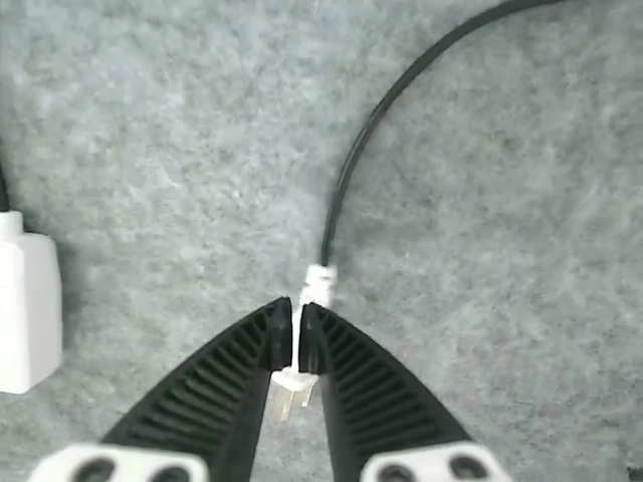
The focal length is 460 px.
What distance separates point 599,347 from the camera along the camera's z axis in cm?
16.3

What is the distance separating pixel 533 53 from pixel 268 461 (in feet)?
0.572

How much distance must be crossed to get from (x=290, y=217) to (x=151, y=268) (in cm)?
5.3

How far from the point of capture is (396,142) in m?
0.143

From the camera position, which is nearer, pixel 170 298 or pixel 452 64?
pixel 452 64

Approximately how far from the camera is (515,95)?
0.137 m

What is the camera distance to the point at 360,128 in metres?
0.142

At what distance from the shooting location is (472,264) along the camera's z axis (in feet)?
0.508

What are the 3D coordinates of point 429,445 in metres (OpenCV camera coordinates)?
(0.020, 0.037, 0.080)

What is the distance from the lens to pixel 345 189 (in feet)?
0.482

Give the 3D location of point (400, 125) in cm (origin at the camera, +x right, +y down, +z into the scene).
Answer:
(2.6, -3.5, 14.1)

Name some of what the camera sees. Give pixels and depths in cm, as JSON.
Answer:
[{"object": "white two-prong plug", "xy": [316, 286], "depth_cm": 15.8}, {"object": "white outlet block", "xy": [25, 310], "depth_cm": 16.2}]

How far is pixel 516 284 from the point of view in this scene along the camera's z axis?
156 millimetres

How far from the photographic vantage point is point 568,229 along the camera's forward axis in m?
0.150

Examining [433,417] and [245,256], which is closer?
[433,417]

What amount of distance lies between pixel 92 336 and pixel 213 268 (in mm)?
55

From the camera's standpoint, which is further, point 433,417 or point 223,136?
point 223,136
